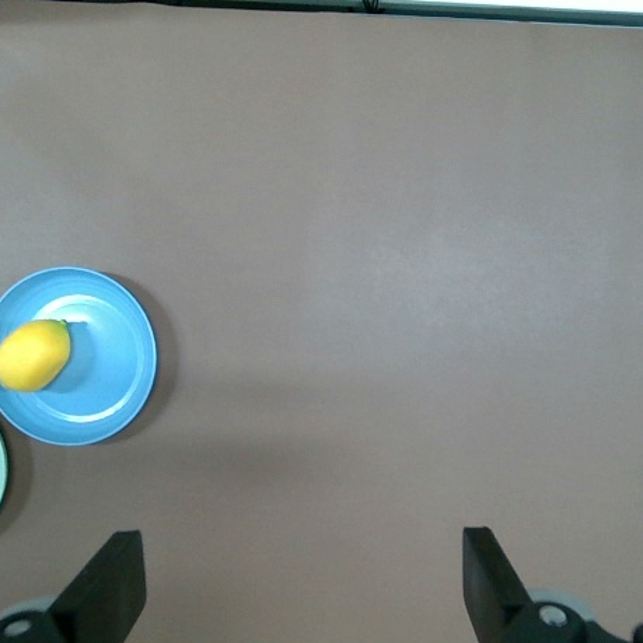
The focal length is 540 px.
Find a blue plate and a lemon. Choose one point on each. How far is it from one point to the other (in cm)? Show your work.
Blue plate: at (102, 388), depth ~ 61.3 cm
Lemon: at (34, 353), depth ~ 56.2 cm
Offset in the image plane ~ 6.5 cm
Depth offset = 61.3 - 56.2 = 5.1 cm
Total distance = sqrt(offset in the image plane**2 + depth offset**2) = sqrt(6.5**2 + 5.1**2) = 8.3 cm
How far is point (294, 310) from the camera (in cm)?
61.3
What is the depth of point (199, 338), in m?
0.618
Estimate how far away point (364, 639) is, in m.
0.619
